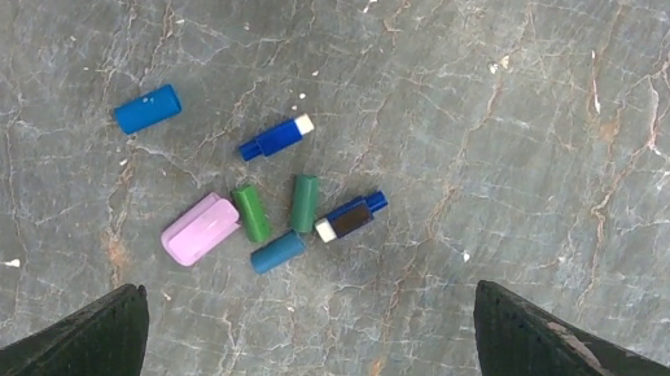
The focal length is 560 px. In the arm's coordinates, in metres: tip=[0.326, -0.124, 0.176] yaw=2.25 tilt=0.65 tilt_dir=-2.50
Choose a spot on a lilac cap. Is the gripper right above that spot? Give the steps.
Lilac cap: at (205, 224)
Where the gripper would land: (302, 191)
Offset right in the picture ≈ -0.052 m
Offset up in the picture ≈ -0.016 m
Picture right, in the arm's axes = (cos(yaw), sin(yaw)) = (cos(2.25), sin(2.25)) = (-0.628, 0.778)
Picture up, in the arm's axes = (-sin(yaw), cos(yaw)) = (-0.778, -0.628)
Move = offset right × picture right + offset up × picture up = -0.052 × (-0.628, 0.778) + (-0.016) × (-0.778, -0.628) = (0.045, -0.030) m
New position = tip + move = (0.326, -0.124) + (0.045, -0.030) = (0.371, -0.154) m
Length of the move = √(0.045² + (-0.030)²) = 0.054 m
Lined up (within 0.02 m)? 0.054 ≥ 0.02, so no
